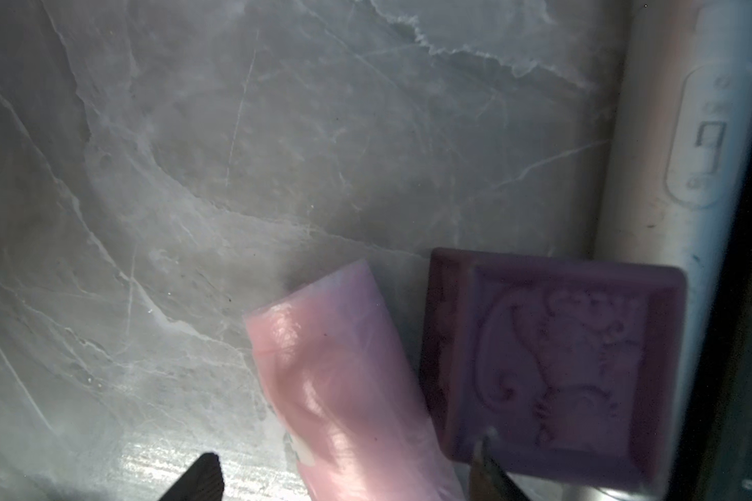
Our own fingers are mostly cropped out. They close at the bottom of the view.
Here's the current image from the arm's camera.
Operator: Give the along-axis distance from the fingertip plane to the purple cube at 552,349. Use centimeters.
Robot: 1.3 cm
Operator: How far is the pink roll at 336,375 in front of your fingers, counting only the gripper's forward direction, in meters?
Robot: 0.019 m
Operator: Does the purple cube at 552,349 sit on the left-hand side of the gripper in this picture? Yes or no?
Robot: No
